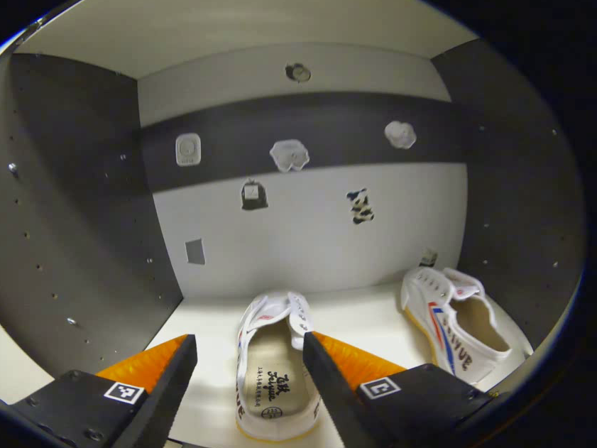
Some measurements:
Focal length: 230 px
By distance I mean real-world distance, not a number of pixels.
[INFO] range the spot at column 382, row 120 to the spot at column 222, row 120: 20.7 centimeters
[INFO] white sneaker (x, y): column 273, row 368
[INFO] the spot at column 223, row 371 depth: 18.1 centimeters
